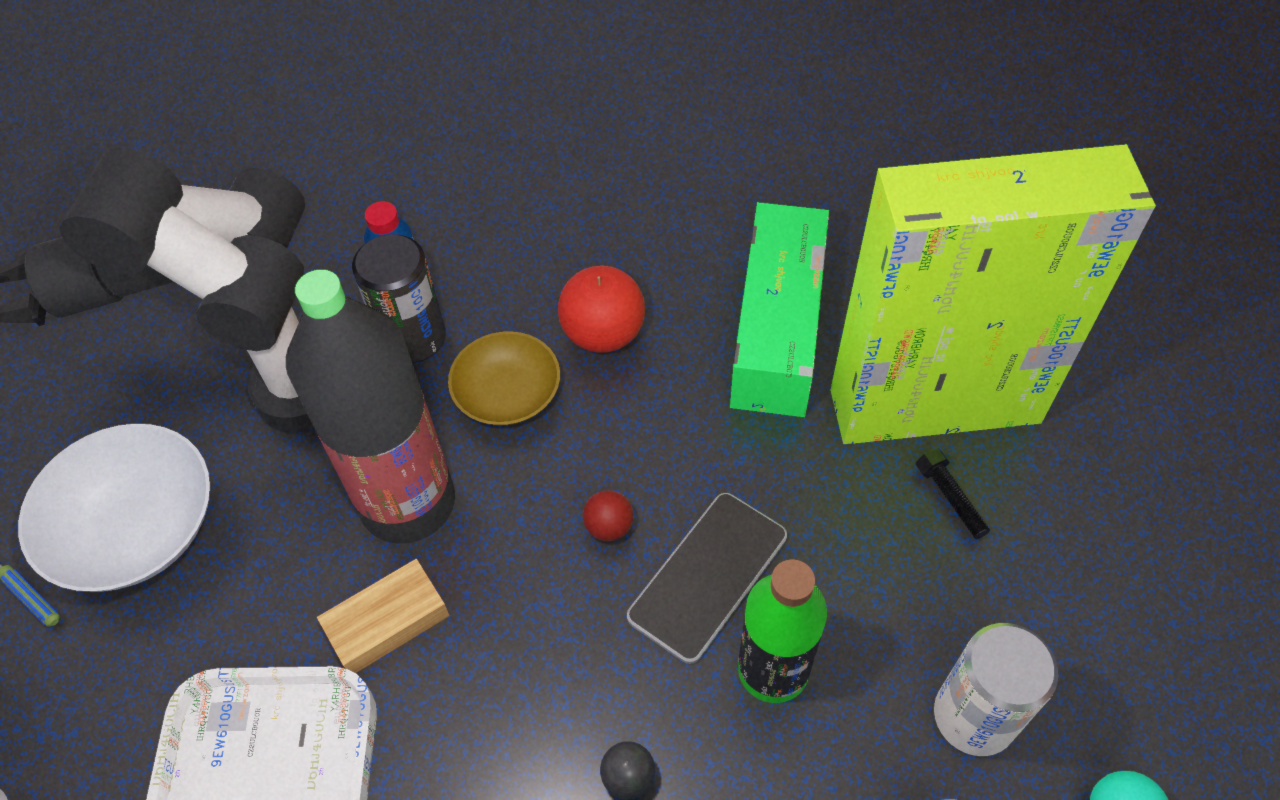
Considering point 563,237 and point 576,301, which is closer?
point 576,301

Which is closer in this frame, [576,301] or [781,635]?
[781,635]

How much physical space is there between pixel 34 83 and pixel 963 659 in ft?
4.00

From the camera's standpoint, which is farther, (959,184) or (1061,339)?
(1061,339)

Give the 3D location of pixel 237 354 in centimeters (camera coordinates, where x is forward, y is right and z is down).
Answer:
(112.9, -39.8, -4.5)

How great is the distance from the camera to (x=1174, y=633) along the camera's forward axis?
3.126 feet

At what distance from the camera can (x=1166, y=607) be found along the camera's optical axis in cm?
96.5

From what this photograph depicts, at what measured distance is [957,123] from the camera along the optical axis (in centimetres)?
127.7

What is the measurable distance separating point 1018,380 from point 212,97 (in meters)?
0.95

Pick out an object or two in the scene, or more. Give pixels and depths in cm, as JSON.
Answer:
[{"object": "bowl", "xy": [504, 378], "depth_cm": 110.2}, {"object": "box", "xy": [981, 288], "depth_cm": 87.4}]

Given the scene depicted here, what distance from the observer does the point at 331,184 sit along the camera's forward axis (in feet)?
4.10

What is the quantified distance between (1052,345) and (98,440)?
0.84 m

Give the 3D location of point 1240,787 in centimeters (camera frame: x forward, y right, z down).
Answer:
(88.5, 46.6, 30.1)

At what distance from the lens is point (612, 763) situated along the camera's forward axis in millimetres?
866

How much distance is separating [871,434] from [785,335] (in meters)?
0.12

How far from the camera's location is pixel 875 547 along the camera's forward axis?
1.00 m

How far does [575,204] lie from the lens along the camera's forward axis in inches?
48.25

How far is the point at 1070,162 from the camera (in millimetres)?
836
